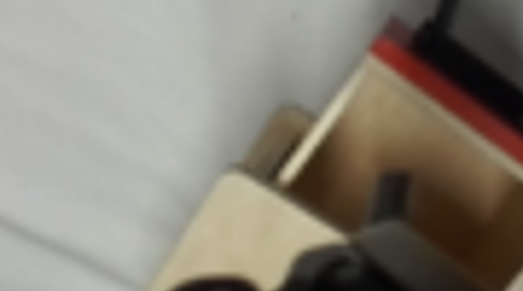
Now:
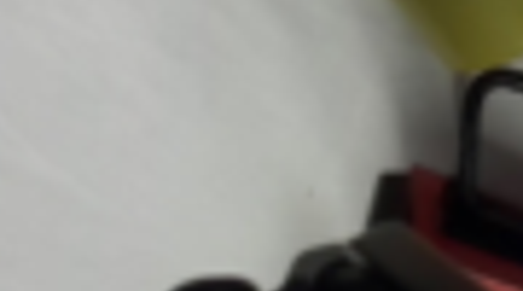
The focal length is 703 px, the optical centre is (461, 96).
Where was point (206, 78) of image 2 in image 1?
out of view
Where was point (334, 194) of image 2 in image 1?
[317, 23]
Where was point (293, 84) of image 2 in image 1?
out of view
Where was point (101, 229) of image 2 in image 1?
[104, 4]
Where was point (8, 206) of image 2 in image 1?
out of view
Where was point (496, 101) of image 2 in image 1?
out of view
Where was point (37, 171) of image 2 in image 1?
out of view
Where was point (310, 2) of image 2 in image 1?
out of view
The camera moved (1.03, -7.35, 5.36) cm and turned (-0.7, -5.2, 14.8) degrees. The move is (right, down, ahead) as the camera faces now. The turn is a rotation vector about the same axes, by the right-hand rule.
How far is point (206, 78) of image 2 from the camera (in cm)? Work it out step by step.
In image 1: out of view, so can't triangulate
Depth: about 32.2 cm
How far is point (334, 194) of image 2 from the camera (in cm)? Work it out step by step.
In image 1: (317, 23)
Lens distortion: small
Corrected for the turn = (317, 23) rotated by (0.7, 5.2, -14.8) degrees = (367, 46)
Shift in y = 46 - 194 = -148 px
Pixels from centre = 46 - 96 = -50 px
Depth = (focal length * move down - pixels from centre * move ahead) / shift = (703 * (-7.35) - (-50) * 5.36) / (-148) = (-5167.05 - (-268)) / (-148) = -4899.05 / (-148) = 33.1 cm
